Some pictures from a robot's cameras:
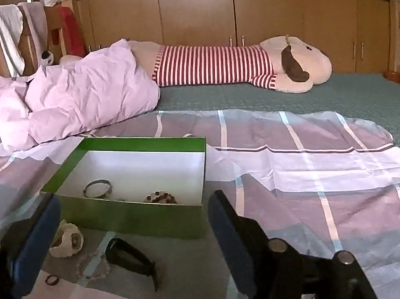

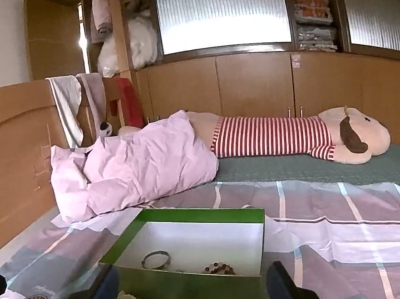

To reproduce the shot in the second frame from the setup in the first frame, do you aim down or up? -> up
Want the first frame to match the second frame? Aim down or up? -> up
